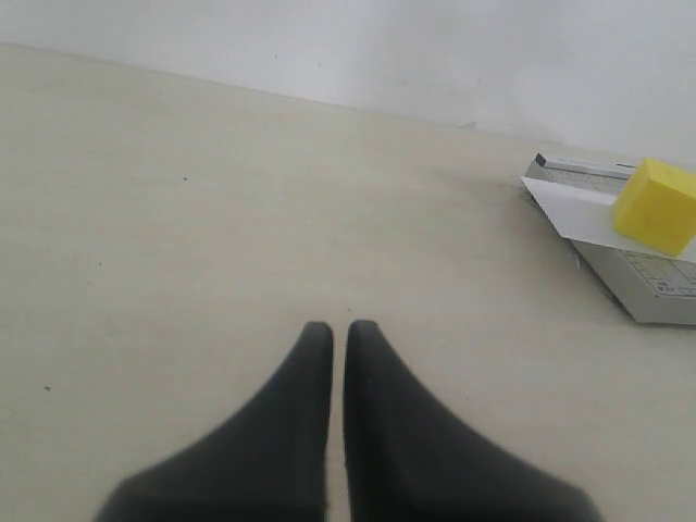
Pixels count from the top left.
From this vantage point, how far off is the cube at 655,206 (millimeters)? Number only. 492
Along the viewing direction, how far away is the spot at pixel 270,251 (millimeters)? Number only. 410
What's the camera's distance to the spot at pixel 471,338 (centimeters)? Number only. 38.5
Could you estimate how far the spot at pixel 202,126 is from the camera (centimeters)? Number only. 54.7
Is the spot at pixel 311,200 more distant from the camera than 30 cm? Yes.
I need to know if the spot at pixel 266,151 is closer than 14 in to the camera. No.
